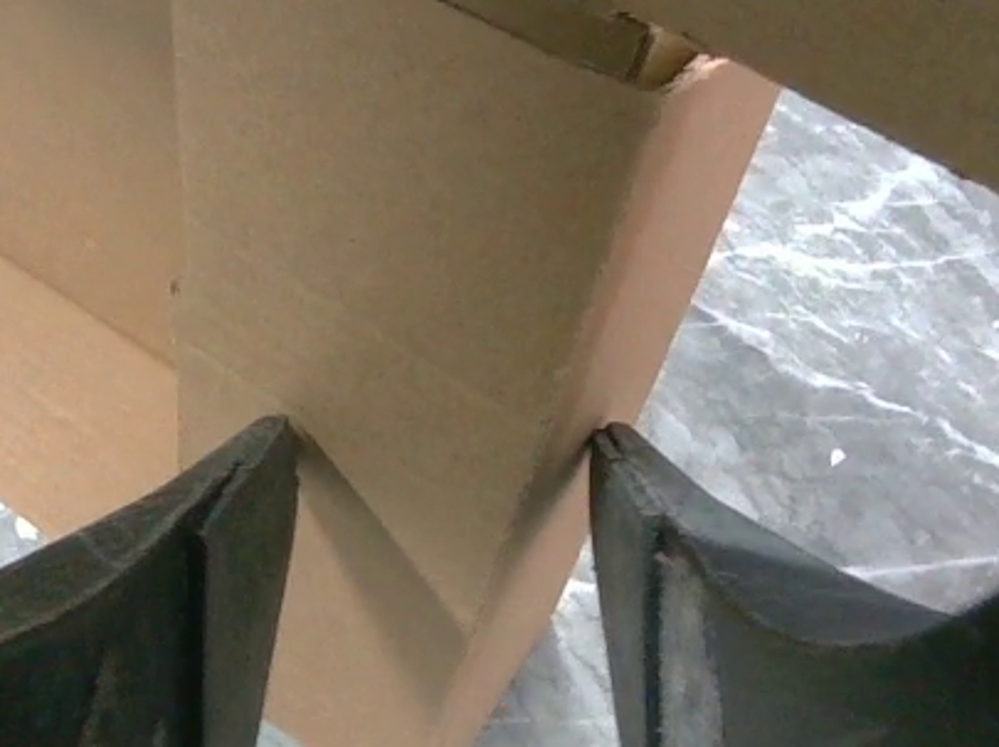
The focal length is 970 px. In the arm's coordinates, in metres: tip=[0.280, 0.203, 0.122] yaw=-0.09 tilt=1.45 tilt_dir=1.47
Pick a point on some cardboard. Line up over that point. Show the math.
Cardboard: at (447, 242)
Going straight down, the gripper lands at: (459, 430)
Offset right in the picture: about -0.001 m
Offset up in the picture: about 0.002 m
Picture right, in the arm's axes = (cos(yaw), sin(yaw)) = (cos(-0.09), sin(-0.09)) = (0.996, -0.090)
Picture up, in the arm's axes = (-sin(yaw), cos(yaw)) = (0.090, 0.996)
Move = offset right * picture right + offset up * picture up = -0.001 * (0.996, -0.090) + 0.002 * (0.090, 0.996) = (-0.001, 0.002) m
New position = tip + move = (0.280, 0.203) + (-0.001, 0.002) = (0.279, 0.205) m
Length of the move = sqrt((-0.001)^2 + 0.002^2) = 0.002 m
Lined up already (within 0.02 m)? 0.002 < 0.02, so yes
